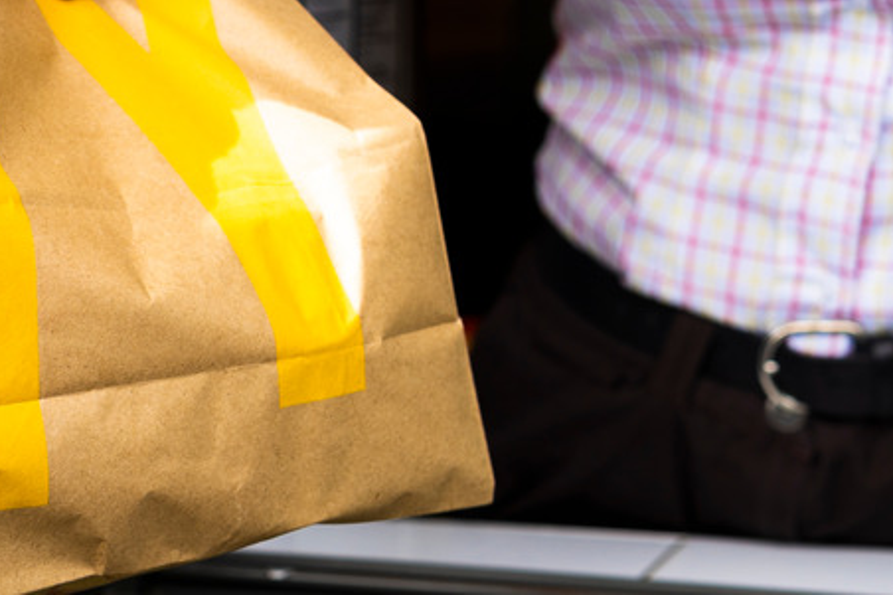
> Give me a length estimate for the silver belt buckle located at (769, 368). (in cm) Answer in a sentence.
Judging from the image, the silver belt buckle located at (769, 368) is about 5.1cm long.
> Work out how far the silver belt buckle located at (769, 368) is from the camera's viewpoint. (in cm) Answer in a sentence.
In this image, the depth of the silver belt buckle located at (769, 368) is roughly 96.5cm.
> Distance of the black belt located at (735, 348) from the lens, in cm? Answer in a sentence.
The range from the camera to the black belt located at (735, 348) is 98.2cm.
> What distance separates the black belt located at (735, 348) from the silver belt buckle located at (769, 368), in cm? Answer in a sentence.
The distance separating the black belt located at (735, 348) and the silver belt buckle located at (769, 368) is roughly 2.2cm.
